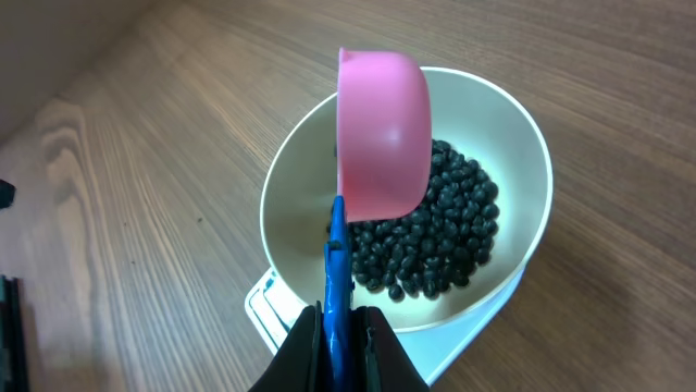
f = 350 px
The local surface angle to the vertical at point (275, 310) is 84 degrees.
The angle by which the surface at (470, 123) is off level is 75 degrees.
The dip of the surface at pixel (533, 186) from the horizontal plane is 78 degrees.
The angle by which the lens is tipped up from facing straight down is 34 degrees.
